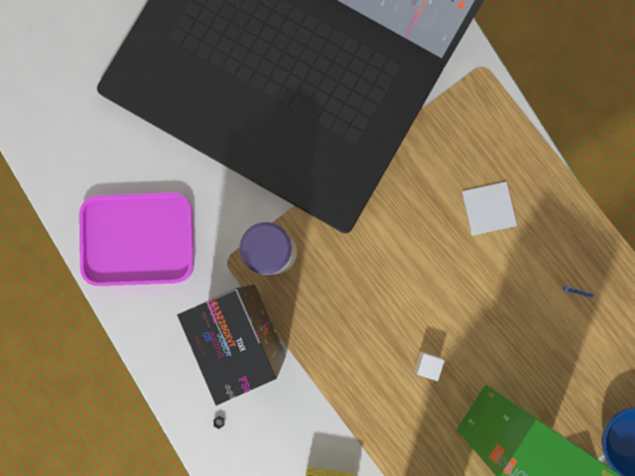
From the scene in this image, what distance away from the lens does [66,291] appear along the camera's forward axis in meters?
1.45

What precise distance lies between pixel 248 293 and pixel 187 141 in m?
0.22

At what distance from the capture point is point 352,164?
0.74 metres

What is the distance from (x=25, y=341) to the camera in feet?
4.72

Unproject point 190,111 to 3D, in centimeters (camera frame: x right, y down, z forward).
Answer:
(-15.5, -15.4, 74.5)

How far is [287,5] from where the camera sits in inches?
29.55

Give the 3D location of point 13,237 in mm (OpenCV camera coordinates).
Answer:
(-720, -1, 1453)

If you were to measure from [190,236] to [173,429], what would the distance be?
23.3 centimetres

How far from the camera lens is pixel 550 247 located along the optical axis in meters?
0.75

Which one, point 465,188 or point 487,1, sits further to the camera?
point 487,1

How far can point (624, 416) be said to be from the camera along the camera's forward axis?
0.73 metres

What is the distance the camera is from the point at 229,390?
0.58 meters

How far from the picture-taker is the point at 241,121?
0.74 meters

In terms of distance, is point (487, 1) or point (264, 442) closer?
point (264, 442)

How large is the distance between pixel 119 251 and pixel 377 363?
341mm

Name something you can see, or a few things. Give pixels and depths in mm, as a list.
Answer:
- tray (136, 239): 746 mm
- can (267, 249): 613 mm
- tile (489, 208): 746 mm
- laptop (290, 87): 745 mm

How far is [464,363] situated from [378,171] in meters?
0.25
